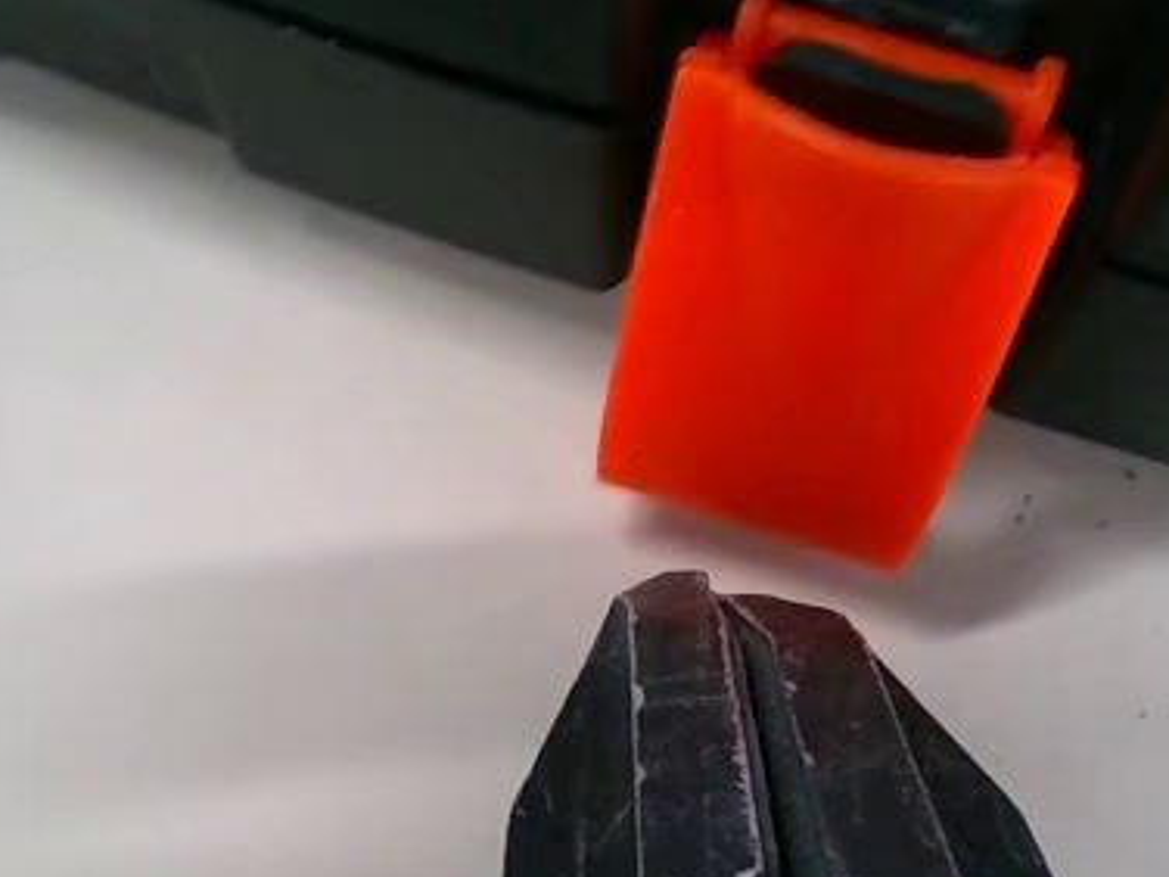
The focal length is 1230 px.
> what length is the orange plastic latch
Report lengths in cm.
I make the orange plastic latch about 4 cm.
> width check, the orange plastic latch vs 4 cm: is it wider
No
